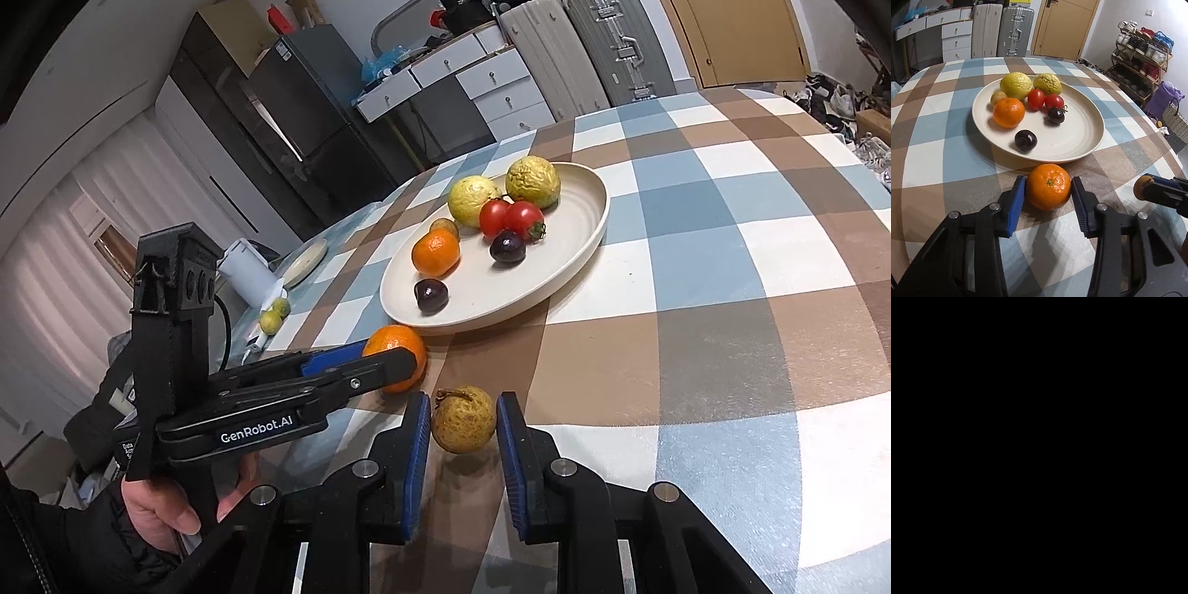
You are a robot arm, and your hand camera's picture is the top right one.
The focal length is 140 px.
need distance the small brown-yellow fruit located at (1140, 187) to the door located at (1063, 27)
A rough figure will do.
248 cm
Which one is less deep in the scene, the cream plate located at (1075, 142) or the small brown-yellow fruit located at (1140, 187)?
the small brown-yellow fruit
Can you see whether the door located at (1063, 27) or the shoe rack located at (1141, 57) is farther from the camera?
the door
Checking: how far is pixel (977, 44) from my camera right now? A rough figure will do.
110 cm
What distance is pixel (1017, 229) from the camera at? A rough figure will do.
12 cm
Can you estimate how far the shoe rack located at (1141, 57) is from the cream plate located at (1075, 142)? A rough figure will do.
173 cm
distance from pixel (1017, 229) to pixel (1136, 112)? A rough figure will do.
40 cm
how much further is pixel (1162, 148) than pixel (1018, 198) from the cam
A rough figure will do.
15 cm
